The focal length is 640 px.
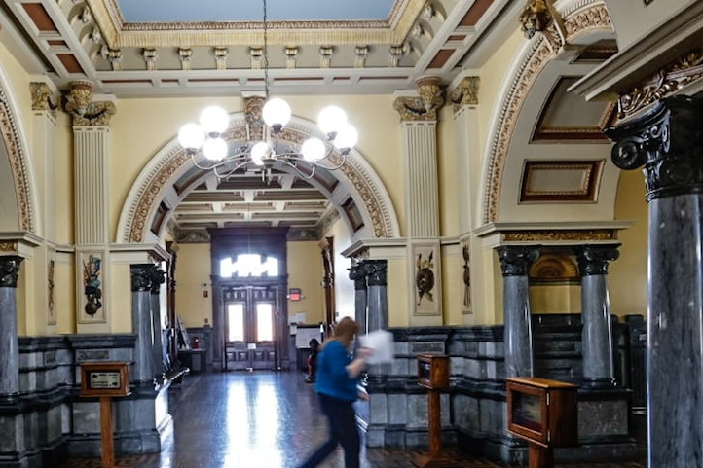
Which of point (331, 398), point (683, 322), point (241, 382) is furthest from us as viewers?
point (241, 382)

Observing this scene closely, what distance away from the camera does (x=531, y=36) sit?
22.8 ft

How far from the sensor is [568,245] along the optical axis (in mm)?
7858

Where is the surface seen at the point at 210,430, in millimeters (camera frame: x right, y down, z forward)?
(-2126, 2962, 9177)

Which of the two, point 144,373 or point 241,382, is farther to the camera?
point 241,382

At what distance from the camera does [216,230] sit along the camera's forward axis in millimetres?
19510

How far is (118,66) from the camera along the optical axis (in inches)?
300

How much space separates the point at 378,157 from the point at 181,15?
298cm

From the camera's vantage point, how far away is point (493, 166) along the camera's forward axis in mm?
7787

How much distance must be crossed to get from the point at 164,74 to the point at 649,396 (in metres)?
6.48

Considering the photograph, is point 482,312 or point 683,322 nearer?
point 683,322

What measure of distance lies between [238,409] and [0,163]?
6.50 meters

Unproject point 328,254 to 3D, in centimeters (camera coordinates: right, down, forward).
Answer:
(-76, 66, 1837)

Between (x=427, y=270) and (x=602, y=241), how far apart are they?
197cm

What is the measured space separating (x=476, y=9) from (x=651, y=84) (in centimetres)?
399

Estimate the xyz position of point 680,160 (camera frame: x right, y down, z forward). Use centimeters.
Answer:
(135, -28, 301)

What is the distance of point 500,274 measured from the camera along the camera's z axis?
7.89 meters

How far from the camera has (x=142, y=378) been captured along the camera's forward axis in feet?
25.7

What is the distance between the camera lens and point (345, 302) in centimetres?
1416

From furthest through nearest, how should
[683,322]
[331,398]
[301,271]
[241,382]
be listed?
[301,271], [241,382], [331,398], [683,322]

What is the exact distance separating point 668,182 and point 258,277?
17.4m

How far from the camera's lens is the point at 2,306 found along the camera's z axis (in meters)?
6.41

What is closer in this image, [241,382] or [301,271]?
[241,382]
